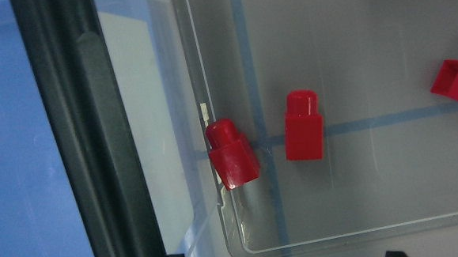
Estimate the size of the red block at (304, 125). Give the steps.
Actual span ≈ 5.8 cm
Edge pixels: (304, 90), (304, 160)
Apparent span = 160 − 90 = 70 px
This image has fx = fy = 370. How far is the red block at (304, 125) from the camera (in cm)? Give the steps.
Distance = focal length × actual span ÷ apparent span = 370 × 5.8 ÷ 70 = 30.7 cm
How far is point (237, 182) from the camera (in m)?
0.313
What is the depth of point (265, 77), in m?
0.335
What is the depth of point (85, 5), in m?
0.165
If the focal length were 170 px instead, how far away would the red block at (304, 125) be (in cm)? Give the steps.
Distance = focal length × actual span ÷ apparent span = 170 × 5.8 ÷ 70 = 14.1 cm
